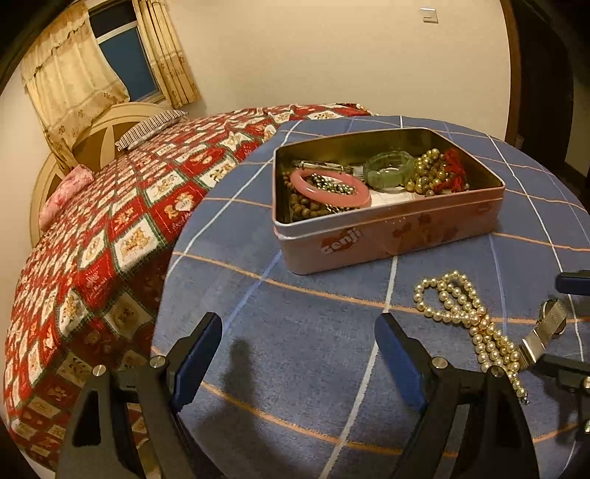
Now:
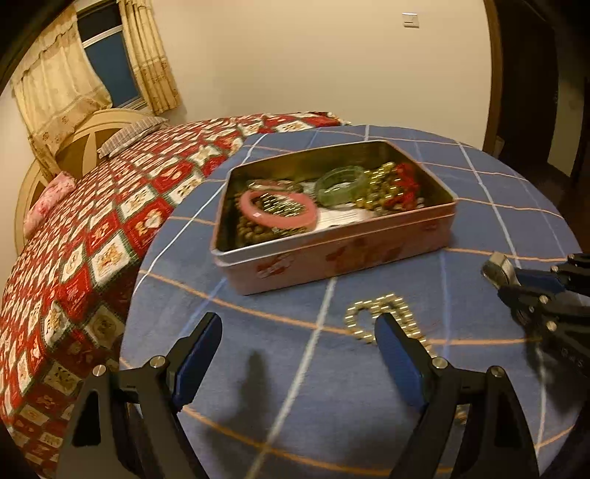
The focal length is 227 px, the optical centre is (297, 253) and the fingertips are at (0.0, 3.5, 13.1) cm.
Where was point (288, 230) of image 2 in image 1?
[343, 208]
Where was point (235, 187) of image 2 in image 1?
[280, 167]
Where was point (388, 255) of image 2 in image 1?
[445, 235]
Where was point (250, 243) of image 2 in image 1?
[311, 217]
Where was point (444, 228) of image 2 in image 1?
[494, 212]
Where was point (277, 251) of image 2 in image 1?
[343, 225]
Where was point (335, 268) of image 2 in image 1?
[398, 246]
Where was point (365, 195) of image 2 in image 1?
[413, 179]
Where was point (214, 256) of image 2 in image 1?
[275, 228]
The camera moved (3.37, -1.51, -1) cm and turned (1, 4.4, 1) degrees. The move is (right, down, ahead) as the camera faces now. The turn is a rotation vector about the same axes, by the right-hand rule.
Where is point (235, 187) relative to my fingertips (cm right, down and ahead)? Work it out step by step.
In image 1: (280, 167)
Lens distortion: too large to triangulate
Depth ≈ 24.7 cm
Right of the camera ≈ -7.2 cm
Down from the camera ≈ -7.6 cm
From the fingertips = (right, down, depth) − fingertips = (-7.2, -7.6, 24.7) − (0.0, 3.5, 13.1) = (-7.2, -11.1, 11.6) cm
Between the fingers? no
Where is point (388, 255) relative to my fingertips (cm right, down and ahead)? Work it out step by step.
In image 1: (445, 235)
Lens distortion: too large to triangulate
Depth ≈ 17.1 cm
Right of the camera ≈ 7.3 cm
Down from the camera ≈ 0.1 cm
From the fingertips = (right, down, depth) − fingertips = (7.3, 0.1, 17.1) − (0.0, 3.5, 13.1) = (7.3, -3.4, 4.0) cm
Between the fingers? no
